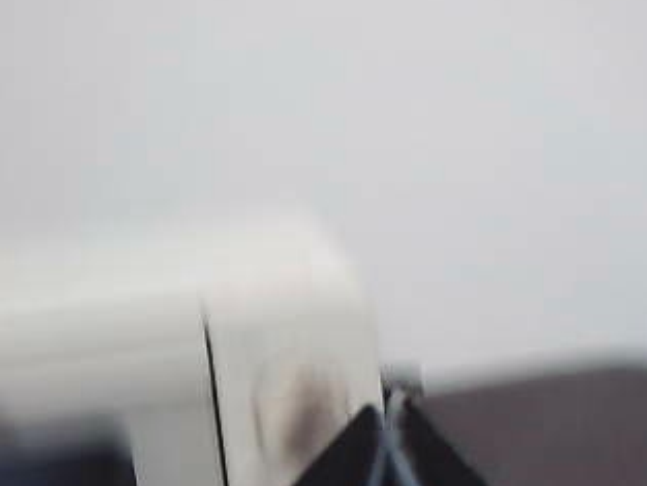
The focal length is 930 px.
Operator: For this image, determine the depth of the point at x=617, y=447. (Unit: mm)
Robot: Somewhere near 654 millimetres.
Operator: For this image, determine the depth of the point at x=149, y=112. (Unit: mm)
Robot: Somewhere near 732 millimetres.
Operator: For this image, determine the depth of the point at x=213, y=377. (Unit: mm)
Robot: Somewhere near 362 millimetres.
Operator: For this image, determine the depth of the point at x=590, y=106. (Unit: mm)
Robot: Somewhere near 788 millimetres.
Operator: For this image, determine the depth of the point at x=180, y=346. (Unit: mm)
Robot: Somewhere near 357 millimetres.
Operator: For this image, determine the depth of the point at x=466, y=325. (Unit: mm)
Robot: Somewhere near 816 millimetres.
